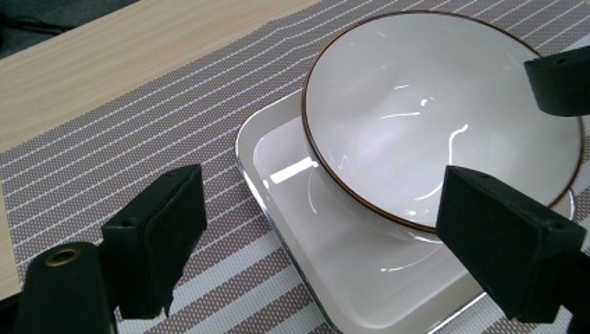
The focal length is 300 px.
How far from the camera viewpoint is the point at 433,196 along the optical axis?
182 millimetres

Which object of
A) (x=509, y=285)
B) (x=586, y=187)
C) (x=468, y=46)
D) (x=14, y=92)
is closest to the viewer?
(x=509, y=285)

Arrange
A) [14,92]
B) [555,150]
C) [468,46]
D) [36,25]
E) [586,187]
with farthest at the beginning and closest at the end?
[36,25] > [14,92] > [586,187] > [468,46] > [555,150]

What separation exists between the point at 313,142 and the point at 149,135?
0.143 meters

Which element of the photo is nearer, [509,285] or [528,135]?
[509,285]

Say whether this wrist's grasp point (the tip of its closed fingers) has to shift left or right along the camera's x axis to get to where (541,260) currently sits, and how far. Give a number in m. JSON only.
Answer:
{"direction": "right", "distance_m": 0.042}

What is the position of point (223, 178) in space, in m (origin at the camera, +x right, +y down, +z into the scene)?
(-0.047, 0.008, 0.197)

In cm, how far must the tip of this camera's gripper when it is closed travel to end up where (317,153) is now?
1.6

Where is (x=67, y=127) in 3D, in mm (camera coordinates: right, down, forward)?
(-169, -30, 223)

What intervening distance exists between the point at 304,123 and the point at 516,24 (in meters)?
0.226

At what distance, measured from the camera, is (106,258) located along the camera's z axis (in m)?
0.066

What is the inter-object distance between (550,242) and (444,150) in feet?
0.431

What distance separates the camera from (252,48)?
24.5cm

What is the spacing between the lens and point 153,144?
0.211 m

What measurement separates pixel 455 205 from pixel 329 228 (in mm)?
99

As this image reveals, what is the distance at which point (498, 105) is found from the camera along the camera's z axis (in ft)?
0.514

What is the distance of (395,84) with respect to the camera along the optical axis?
176mm

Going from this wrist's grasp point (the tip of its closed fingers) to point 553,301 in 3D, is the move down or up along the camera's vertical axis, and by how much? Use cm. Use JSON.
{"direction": "down", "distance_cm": 2.2}

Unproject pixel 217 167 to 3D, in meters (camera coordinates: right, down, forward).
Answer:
(-0.051, 0.000, 0.200)

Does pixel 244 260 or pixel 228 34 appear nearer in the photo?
pixel 244 260

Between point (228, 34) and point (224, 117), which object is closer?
point (224, 117)

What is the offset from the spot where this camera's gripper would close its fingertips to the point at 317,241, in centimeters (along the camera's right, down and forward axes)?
(0.4, 3.5, 6.1)

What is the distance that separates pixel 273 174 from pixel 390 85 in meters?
0.089

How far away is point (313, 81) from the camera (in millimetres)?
143

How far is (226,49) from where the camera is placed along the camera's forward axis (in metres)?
0.246

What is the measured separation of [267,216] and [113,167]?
0.119 meters

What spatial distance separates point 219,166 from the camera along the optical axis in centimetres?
20.1
